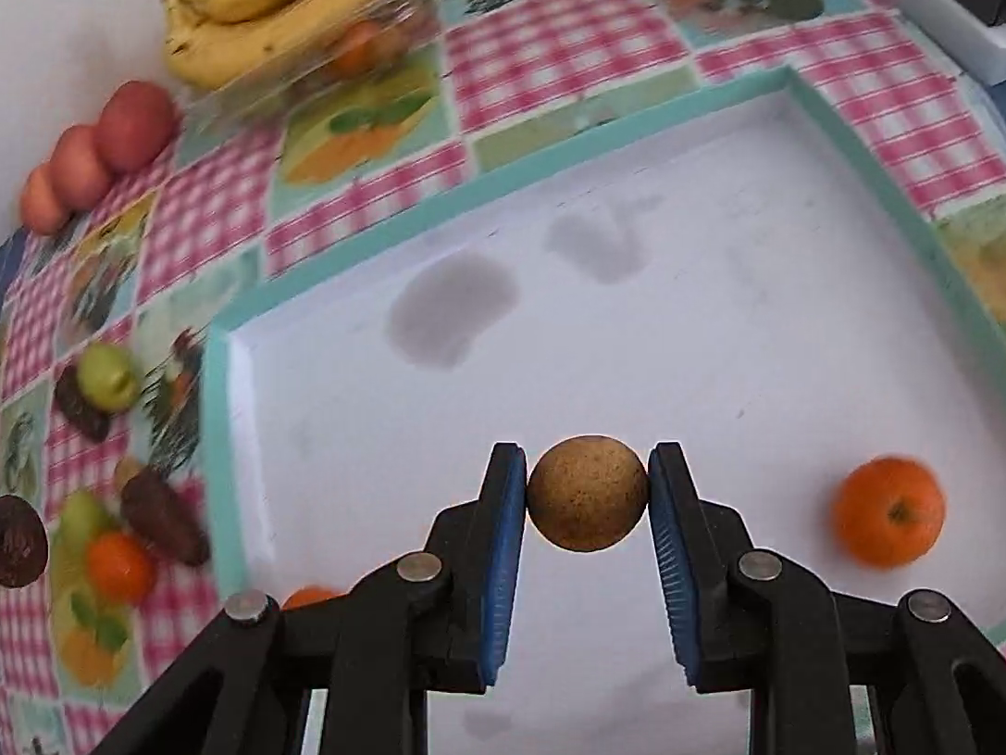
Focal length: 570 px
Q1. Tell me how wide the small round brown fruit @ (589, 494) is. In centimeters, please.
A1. 2.3

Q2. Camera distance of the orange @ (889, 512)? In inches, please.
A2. 5.4

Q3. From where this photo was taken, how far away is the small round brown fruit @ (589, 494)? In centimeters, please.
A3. 10.4

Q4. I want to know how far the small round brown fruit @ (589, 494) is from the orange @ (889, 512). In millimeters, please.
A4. 95

